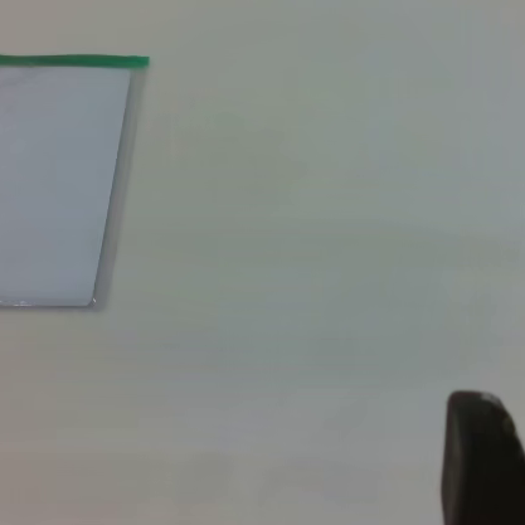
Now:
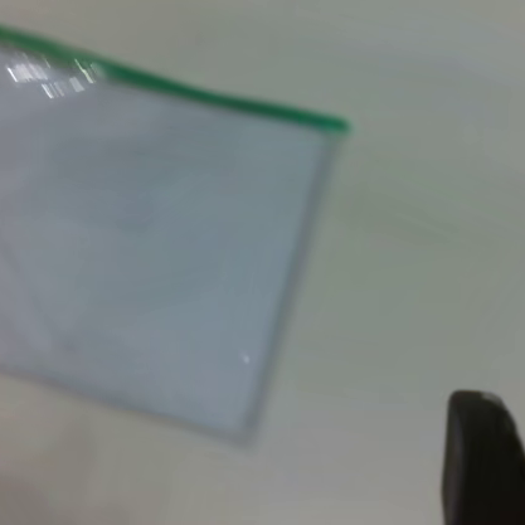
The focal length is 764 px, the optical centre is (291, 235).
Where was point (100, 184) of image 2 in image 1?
out of view
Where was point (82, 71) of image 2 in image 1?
out of view
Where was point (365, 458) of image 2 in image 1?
[213, 301]
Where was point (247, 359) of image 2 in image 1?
[93, 250]
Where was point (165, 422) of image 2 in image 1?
[25, 314]
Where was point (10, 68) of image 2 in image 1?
out of view
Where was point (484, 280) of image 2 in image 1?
[285, 151]
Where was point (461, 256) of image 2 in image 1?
[263, 138]
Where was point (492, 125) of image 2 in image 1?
[269, 43]
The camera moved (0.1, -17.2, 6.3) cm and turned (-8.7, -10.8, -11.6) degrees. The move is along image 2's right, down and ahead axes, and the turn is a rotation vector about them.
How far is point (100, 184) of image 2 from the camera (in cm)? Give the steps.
Same point in image 1: out of view, so can't triangulate
Depth by eye ≈ 55.5 cm
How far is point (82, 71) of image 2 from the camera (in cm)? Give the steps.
Same point in image 1: out of view, so can't triangulate
Depth by eye ≈ 59.1 cm
